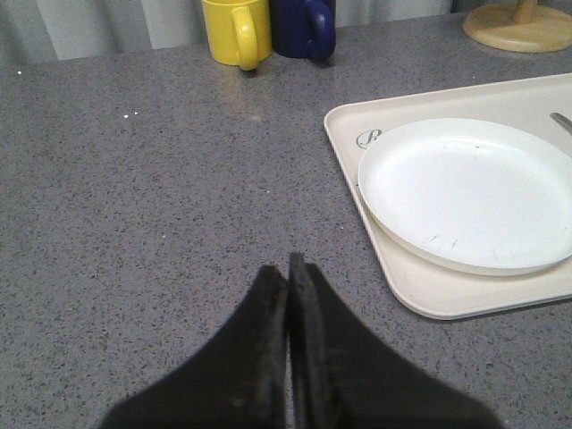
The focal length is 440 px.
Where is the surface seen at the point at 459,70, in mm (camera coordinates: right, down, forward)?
(214, -154, 547)

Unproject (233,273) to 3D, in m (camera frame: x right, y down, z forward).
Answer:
(-0.040, 0.060, 0.332)

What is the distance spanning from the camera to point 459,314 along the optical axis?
0.29 metres

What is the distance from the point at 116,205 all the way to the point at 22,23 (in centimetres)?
40.6

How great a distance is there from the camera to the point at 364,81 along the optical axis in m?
0.54

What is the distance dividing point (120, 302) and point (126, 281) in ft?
0.06

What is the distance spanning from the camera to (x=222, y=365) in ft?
0.23

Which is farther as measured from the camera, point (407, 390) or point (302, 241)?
point (302, 241)

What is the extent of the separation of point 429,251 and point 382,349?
10.28 inches

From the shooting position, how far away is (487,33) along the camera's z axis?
594 mm

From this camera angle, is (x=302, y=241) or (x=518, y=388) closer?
(x=518, y=388)

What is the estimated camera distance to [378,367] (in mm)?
69

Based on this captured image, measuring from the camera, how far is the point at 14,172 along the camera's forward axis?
17.50 inches

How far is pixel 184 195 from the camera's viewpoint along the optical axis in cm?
40.2

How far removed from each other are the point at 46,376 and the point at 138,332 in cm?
6.0

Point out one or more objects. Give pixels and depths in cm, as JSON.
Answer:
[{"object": "cream tray", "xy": [393, 286], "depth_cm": 30.3}, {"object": "yellow mug", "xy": [237, 28], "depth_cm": 52.7}, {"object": "round white plate", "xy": [465, 192], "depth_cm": 38.0}, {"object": "dark blue mug", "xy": [304, 22], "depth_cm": 55.8}]

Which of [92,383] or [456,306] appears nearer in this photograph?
[92,383]

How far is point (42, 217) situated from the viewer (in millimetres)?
392
